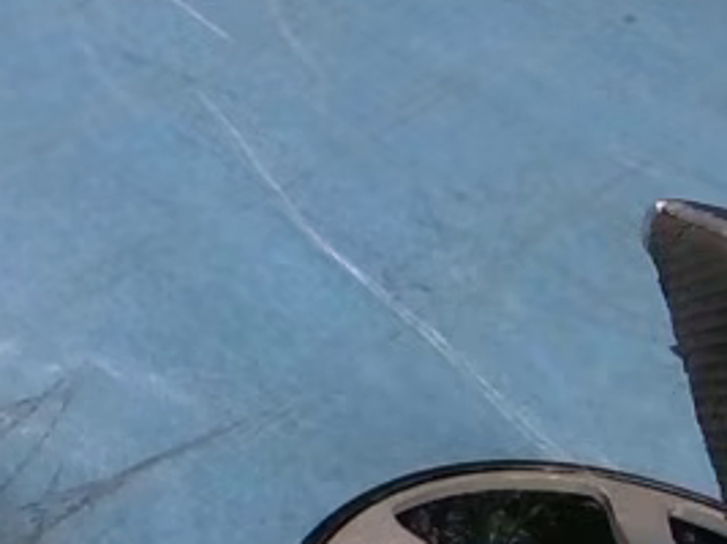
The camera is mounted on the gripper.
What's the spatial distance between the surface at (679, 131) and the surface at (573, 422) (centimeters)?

8.1

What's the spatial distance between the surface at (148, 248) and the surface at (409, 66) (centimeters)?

7.8

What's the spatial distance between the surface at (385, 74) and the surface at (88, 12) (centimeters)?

6.9

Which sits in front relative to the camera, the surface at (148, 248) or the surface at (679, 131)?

surface at (148, 248)

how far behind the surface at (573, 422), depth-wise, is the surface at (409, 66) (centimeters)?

6.1

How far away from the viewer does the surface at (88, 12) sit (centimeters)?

23.6

